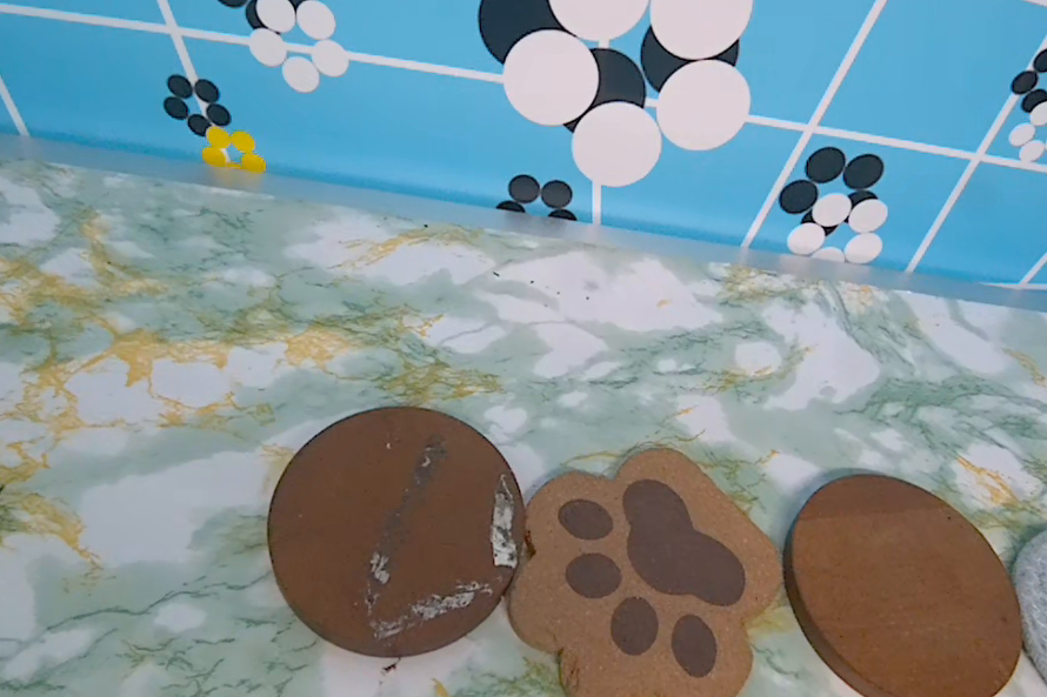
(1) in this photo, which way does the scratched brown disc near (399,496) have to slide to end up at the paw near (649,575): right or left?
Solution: Right.
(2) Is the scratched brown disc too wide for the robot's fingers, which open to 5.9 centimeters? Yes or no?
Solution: Yes.
